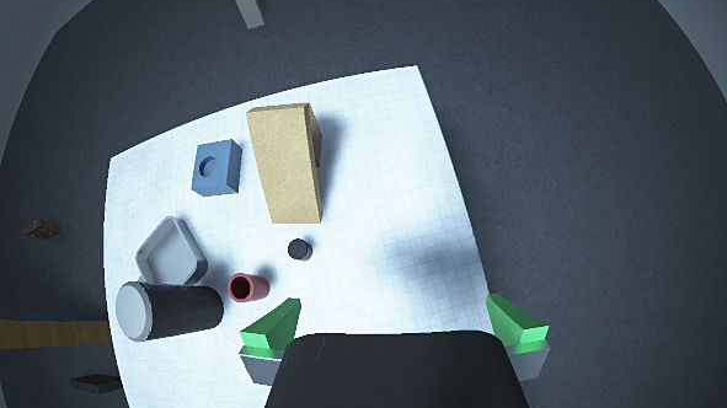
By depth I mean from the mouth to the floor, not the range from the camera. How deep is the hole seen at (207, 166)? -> Around 10 millimetres.
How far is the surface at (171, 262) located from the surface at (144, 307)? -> Around 162 millimetres.
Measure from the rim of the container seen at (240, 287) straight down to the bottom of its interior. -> Around 45 millimetres.
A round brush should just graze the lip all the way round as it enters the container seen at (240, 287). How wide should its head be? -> Around 23 millimetres.
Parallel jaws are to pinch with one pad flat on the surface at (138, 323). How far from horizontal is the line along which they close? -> Around 89 degrees.
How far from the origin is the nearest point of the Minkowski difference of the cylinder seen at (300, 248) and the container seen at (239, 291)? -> Around 43 millimetres.
